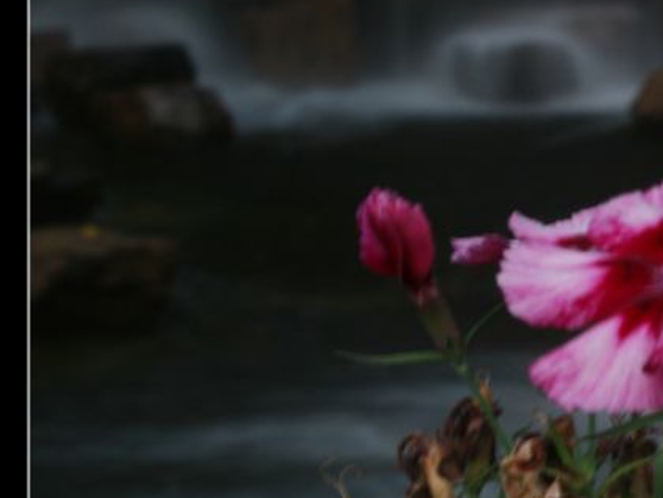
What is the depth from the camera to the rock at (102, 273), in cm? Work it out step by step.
Edges: (29, 272), (176, 272)
Actual size across the line of sight: about 13.2 cm
Size in pixels = 176 - 29 = 147 px
Focal length: about 3590 px
Depth = focal length * actual size / size in pixels = 3590 * 13.2 / 147 = 322.4 cm
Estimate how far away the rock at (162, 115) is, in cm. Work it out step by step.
Edges: (91, 122), (230, 114)
Actual size across the line of sight: about 18.6 cm
Size in pixels = sqrt((230 - 91)^2 + (122 - 114)^2) = 139 px
Depth = focal length * actual size / size in pixels = 3590 * 18.6 / 139 = 480.4 cm
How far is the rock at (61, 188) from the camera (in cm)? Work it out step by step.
Edges: (30, 192), (101, 192)
Actual size across the line of sight: about 7.8 cm
Size in pixels = 101 - 30 = 71 px
Depth = focal length * actual size / size in pixels = 3590 * 7.8 / 71 = 394.4 cm
